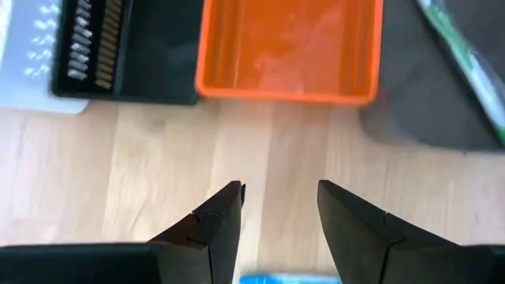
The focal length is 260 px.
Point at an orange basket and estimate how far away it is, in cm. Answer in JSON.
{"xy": [289, 50], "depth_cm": 21.5}
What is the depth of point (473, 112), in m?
0.194
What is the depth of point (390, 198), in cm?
19.8
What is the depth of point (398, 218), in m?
0.071
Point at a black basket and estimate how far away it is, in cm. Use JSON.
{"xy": [127, 51], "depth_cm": 23.3}
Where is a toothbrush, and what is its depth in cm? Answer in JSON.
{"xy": [486, 83], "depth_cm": 17.9}
